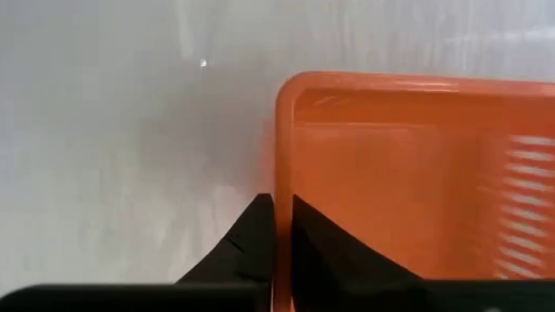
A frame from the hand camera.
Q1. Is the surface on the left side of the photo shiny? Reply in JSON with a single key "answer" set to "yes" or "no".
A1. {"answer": "yes"}

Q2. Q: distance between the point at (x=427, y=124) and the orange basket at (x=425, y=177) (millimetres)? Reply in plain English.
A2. It's about 26mm.

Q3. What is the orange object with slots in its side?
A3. It is an orange basket, seen only in part.

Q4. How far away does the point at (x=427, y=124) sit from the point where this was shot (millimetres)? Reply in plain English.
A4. Close to 166mm.

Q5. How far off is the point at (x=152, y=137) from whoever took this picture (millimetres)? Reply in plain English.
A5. 161mm, roughly.

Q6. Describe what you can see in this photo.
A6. An orange basket with a rounded rim and slotted side sits on a shiny grey surface, reaching past the right edge of the view. The black fingers of a gripper come in from the bottom and meet at the basket's left rim.

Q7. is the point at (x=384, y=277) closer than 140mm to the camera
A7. Yes

